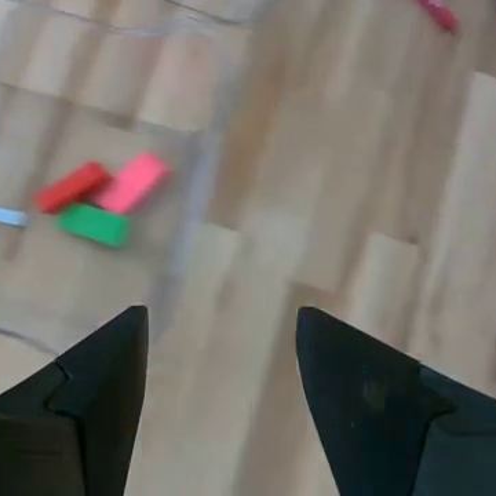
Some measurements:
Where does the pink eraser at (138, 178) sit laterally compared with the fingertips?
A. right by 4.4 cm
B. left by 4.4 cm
B
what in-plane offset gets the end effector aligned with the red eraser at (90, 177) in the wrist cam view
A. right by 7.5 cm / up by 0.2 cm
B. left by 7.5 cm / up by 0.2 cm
B
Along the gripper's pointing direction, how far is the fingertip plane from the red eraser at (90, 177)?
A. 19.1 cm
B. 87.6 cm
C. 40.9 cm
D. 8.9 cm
A
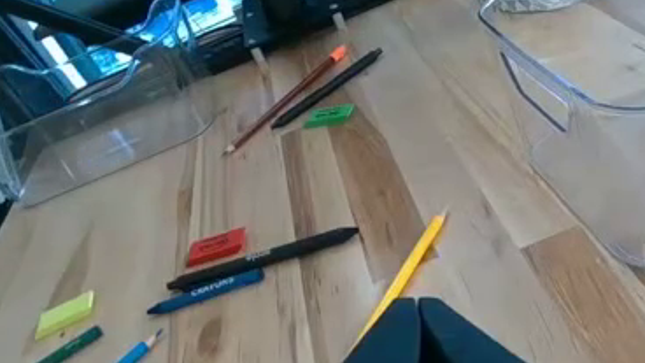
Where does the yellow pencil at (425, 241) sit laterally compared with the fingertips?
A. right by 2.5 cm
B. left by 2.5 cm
A
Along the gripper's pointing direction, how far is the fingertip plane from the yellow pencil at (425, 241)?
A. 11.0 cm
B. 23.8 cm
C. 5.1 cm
B
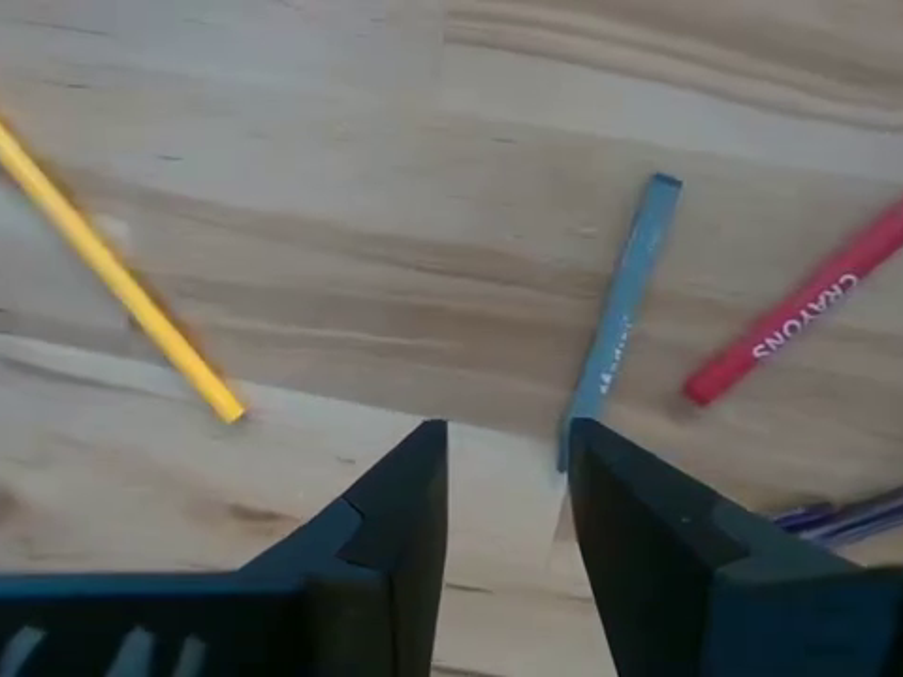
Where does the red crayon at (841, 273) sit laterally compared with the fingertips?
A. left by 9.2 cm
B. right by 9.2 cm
B
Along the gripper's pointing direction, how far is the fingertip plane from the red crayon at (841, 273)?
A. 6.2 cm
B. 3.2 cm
A
